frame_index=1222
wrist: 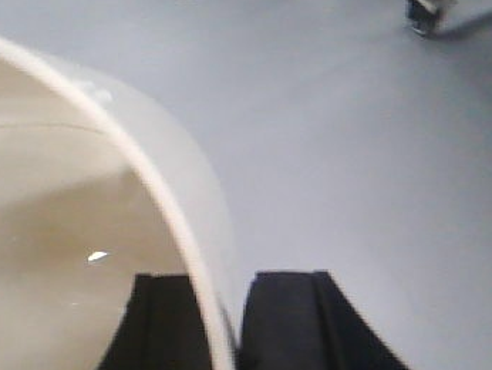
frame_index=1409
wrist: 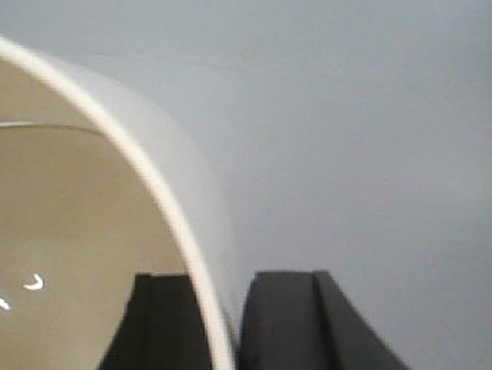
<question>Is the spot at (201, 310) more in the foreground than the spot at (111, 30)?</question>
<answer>Yep.</answer>
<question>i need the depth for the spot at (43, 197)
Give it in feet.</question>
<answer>About 0.6 feet.</answer>
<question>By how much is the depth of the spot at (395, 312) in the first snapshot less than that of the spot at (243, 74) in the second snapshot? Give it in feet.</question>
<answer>1.0 feet.</answer>
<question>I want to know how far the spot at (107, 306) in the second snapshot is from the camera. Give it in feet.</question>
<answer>About 0.6 feet.</answer>
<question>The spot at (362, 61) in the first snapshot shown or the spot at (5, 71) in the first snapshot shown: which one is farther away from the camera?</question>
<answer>The spot at (362, 61) in the first snapshot shown.</answer>
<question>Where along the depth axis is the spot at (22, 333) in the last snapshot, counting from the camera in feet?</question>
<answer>About 0.6 feet.</answer>
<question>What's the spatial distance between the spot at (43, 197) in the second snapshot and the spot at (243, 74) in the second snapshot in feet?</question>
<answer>About 4.4 feet.</answer>
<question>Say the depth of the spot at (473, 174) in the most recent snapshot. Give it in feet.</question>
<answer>About 4.4 feet.</answer>
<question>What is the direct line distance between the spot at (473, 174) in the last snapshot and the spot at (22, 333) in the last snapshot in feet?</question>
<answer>About 4.2 feet.</answer>
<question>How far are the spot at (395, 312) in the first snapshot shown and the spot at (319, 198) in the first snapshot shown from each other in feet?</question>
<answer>About 0.8 feet.</answer>
